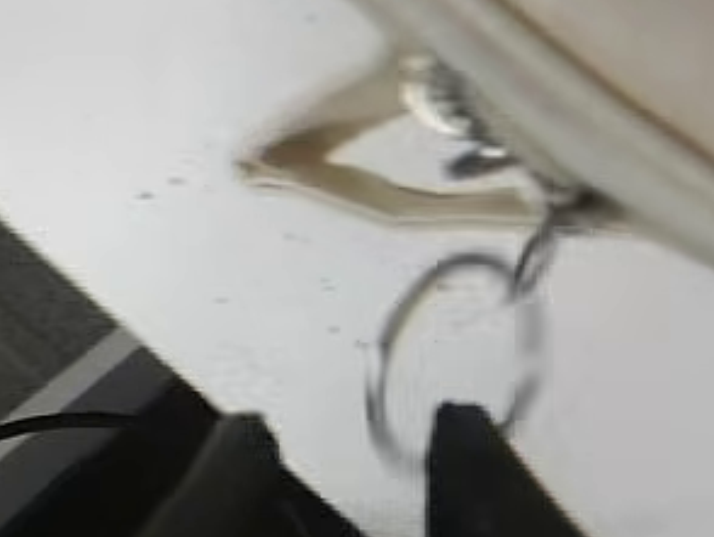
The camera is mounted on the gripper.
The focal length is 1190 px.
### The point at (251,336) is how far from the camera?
It's roughly 10.6 inches from the lens.

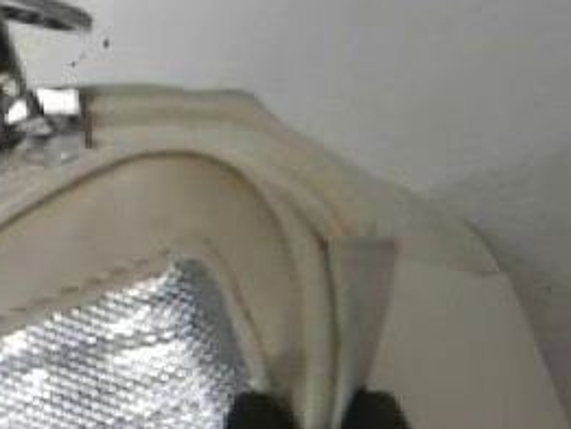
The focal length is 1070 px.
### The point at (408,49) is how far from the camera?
It's roughly 9.0 inches from the lens.

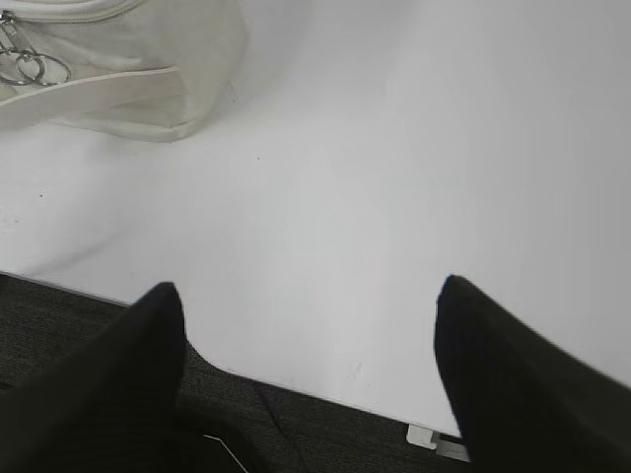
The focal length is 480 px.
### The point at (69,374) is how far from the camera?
It's roughly 3.1 inches from the lens.

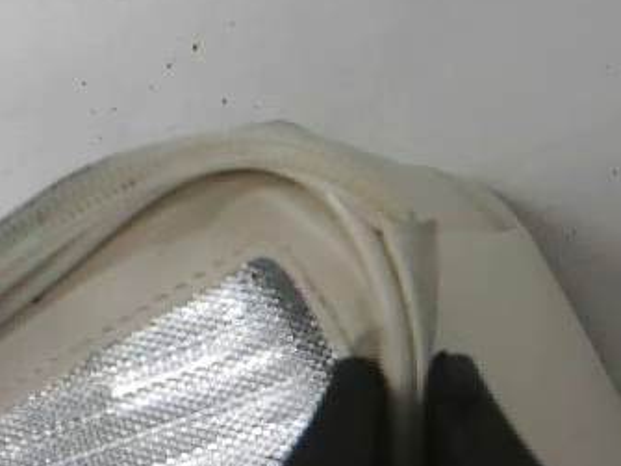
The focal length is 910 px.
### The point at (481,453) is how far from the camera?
It's roughly 3.5 inches from the lens.

